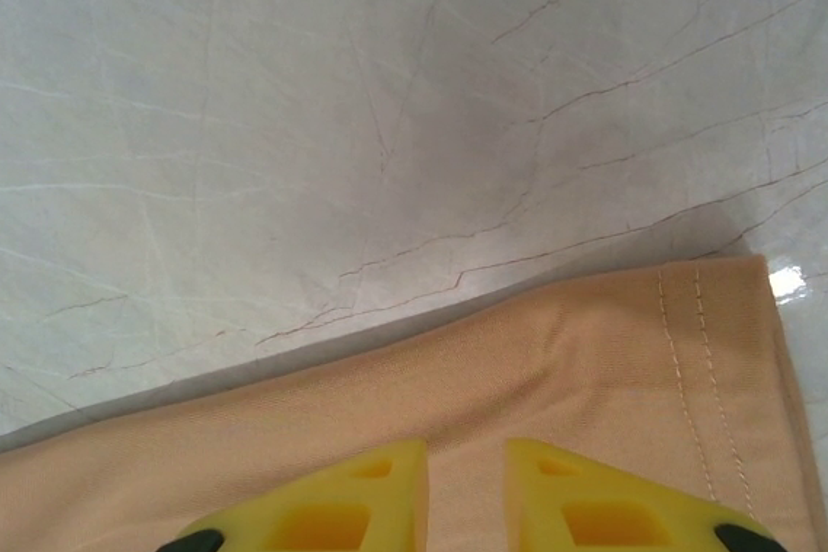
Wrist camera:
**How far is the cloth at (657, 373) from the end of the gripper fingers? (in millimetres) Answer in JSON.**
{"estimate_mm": 49}

